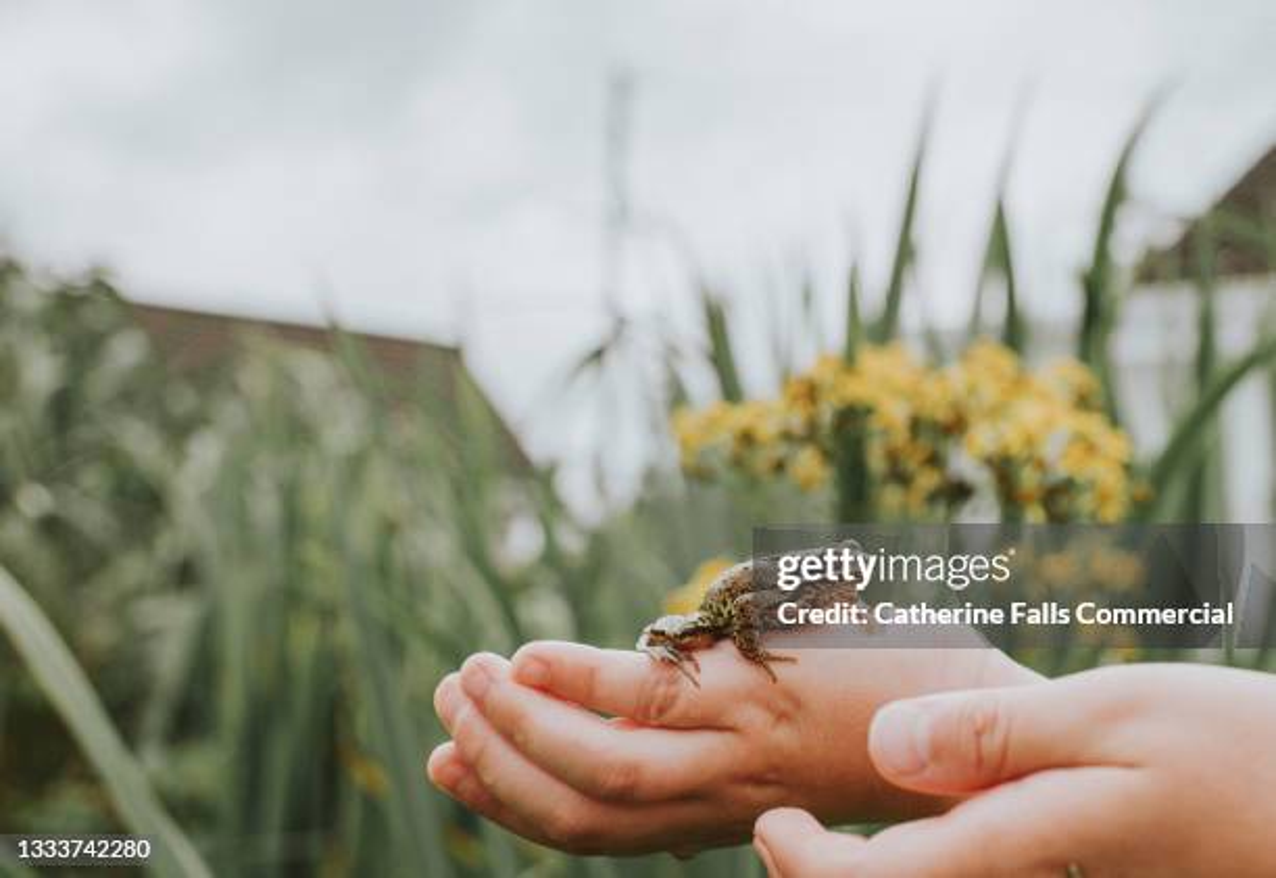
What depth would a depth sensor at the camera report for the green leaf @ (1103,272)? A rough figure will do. 1.02 m
